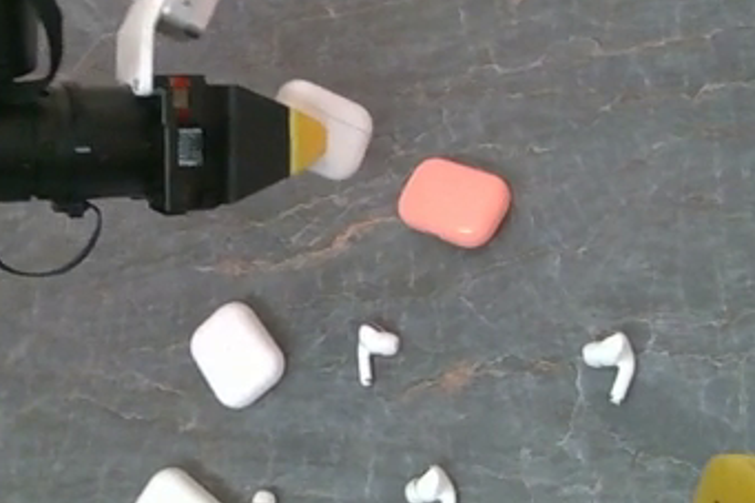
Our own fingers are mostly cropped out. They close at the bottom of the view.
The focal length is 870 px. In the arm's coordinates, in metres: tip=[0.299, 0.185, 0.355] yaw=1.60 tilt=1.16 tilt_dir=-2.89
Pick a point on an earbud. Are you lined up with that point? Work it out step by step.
Earbud: pixel (430, 486)
Where the gripper would land if lowered vertically: below the image
Error right in the image: about -0.071 m
Error up in the image: about 0.100 m
Image right, in the arm's axes = (cos(yaw), sin(yaw)) = (cos(1.60), sin(1.60)) = (-0.029, 1.000)
Image up, in the arm's axes = (-sin(yaw), cos(yaw)) = (-1.000, -0.029)
Move = error right * image right + error up * image up = -0.071 * (-0.029, 1.000) + 0.100 * (-1.000, -0.029) = (-0.098, -0.074) m
Target = tip + move = (0.299, 0.185) + (-0.098, -0.074) = (0.201, 0.111) m
Distance to move = sqrt((-0.098)^2 + (-0.074)^2) = 0.123 m
Lined up (within 0.02 m)? 0.123 >= 0.02, so no
